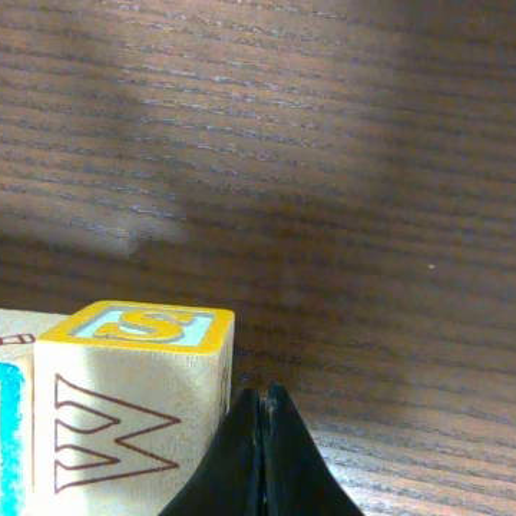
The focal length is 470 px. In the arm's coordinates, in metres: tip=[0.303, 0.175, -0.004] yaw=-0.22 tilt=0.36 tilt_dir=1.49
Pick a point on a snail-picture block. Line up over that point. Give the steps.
Snail-picture block: at (135, 357)
Going straight down, the gripper lands at: (252, 411)
Gap right in the picture ≈ -0.017 m
Gap up in the picture ≈ 0.020 m
Picture right, in the arm's axes = (cos(yaw), sin(yaw)) = (cos(-0.22), sin(-0.22)) = (0.976, -0.218)
Picture up, in the arm's axes = (-sin(yaw), cos(yaw)) = (0.218, 0.976)
Move = gap right × picture right + gap up × picture up = -0.017 × (0.976, -0.218) + 0.020 × (0.218, 0.976) = (-0.012, 0.023) m
Target = tip + move = (0.303, 0.175) + (-0.012, 0.023) = (0.291, 0.198) m
Length of the move = √((-0.012)² + 0.023²) = 0.026 m
Already lined up (within 0.02 m)? 0.026 ≥ 0.02, so no
